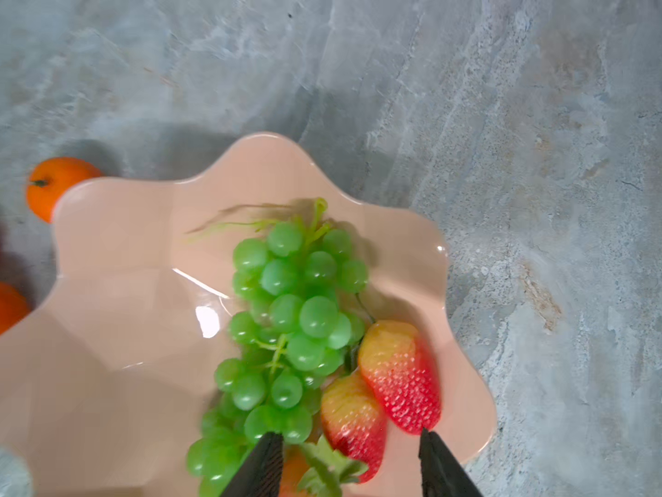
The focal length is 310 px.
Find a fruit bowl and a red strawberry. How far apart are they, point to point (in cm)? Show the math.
Fruit bowl: pixel (91, 390), depth ≈ 17.8 cm
Red strawberry: pixel (397, 365), depth ≈ 16.6 cm
Offset across the image ≈ 17.5 cm
Depth offset = 17.8 − 16.6 = 1.2 cm
Straight-line distance = √(offset across the image² + depth offset²) = √(17.5² + 1.2²) = 17.5 cm
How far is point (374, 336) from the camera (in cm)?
17.2
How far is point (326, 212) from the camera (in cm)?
18.1
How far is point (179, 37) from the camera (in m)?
0.224
